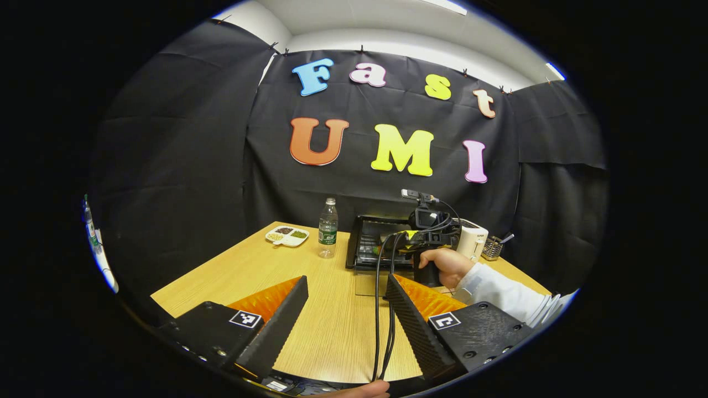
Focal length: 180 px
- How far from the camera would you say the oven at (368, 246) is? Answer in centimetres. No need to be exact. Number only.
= 55
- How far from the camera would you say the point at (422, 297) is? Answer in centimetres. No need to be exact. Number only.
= 10
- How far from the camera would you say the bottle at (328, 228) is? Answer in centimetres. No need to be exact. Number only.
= 52
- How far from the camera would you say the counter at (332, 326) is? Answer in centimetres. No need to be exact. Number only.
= 26
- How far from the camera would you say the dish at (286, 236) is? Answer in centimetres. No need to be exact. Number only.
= 62
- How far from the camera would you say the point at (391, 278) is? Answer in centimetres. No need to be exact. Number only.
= 14
